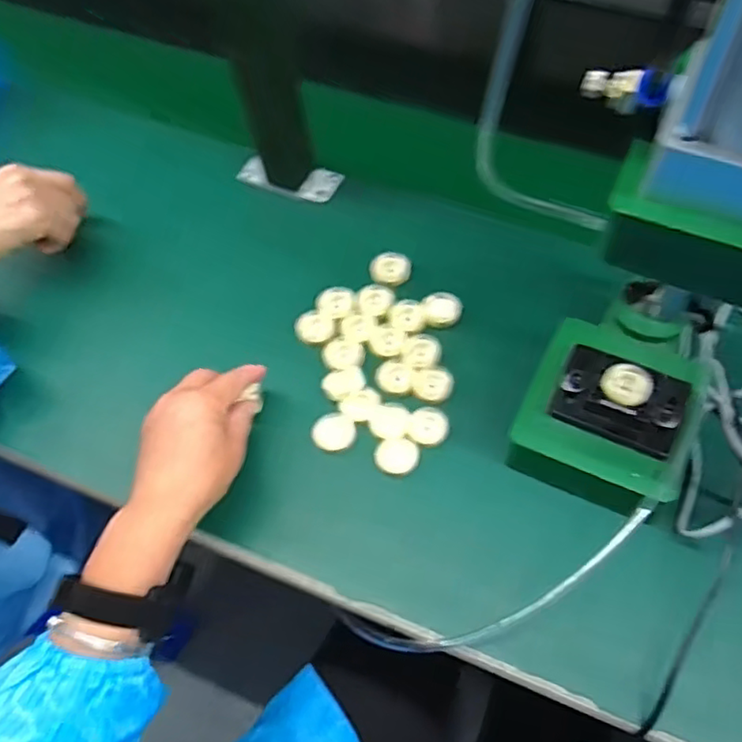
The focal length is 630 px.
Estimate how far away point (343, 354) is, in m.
0.538
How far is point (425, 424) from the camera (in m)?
0.513
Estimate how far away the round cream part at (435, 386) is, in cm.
53.6
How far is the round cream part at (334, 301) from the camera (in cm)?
56.9
